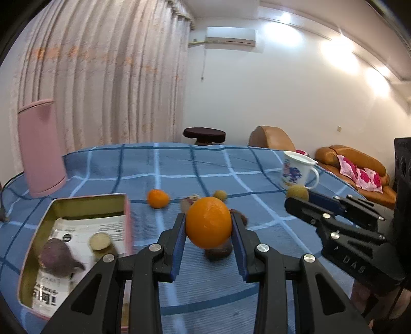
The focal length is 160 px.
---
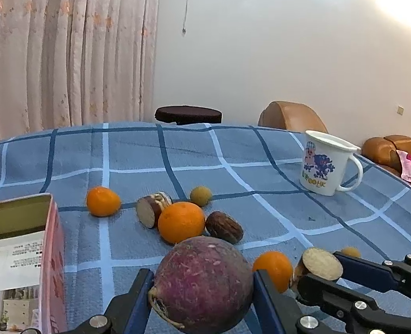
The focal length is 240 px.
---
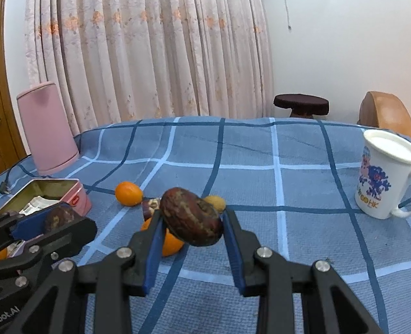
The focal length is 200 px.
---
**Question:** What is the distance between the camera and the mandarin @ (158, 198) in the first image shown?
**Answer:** The camera is separated from the mandarin @ (158, 198) in the first image shown by 27.1 centimetres.

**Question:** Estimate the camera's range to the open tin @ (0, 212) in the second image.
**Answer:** From the lens, the open tin @ (0, 212) in the second image is about 19.3 centimetres away.

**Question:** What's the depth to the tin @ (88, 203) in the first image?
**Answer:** The distance from the camera to the tin @ (88, 203) in the first image is 20.9 centimetres.

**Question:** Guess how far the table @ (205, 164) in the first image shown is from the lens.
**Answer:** By my estimate, the table @ (205, 164) in the first image shown is 45.5 centimetres from the camera.

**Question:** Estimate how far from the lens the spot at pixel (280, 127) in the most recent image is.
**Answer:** The spot at pixel (280, 127) in the most recent image is at a depth of 36.3 centimetres.

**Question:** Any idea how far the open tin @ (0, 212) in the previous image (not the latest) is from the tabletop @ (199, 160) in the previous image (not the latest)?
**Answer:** distance from the open tin @ (0, 212) in the previous image (not the latest) to the tabletop @ (199, 160) in the previous image (not the latest) is roughly 33.2 centimetres

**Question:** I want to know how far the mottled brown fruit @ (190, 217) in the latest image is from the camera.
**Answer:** From where the picture was taken, the mottled brown fruit @ (190, 217) in the latest image is about 10.2 centimetres away.

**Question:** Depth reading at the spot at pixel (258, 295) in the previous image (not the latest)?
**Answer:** From the lens, the spot at pixel (258, 295) in the previous image (not the latest) is about 9.4 centimetres away.

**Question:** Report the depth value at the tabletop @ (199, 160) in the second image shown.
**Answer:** Seen from the camera, the tabletop @ (199, 160) in the second image shown lies at a depth of 44.5 centimetres.

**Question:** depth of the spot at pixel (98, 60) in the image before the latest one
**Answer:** The spot at pixel (98, 60) in the image before the latest one appears at a camera distance of 157.2 centimetres.

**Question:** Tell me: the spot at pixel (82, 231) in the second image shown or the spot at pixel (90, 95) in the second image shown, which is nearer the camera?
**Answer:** Looking at the spot at pixel (82, 231) in the second image shown and the spot at pixel (90, 95) in the second image shown, the camera sits closer to the spot at pixel (82, 231) in the second image shown.

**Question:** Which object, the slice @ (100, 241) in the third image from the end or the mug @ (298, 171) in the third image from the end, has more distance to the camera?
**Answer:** Of the slice @ (100, 241) in the third image from the end and the mug @ (298, 171) in the third image from the end, the one farther from the camera is the mug.

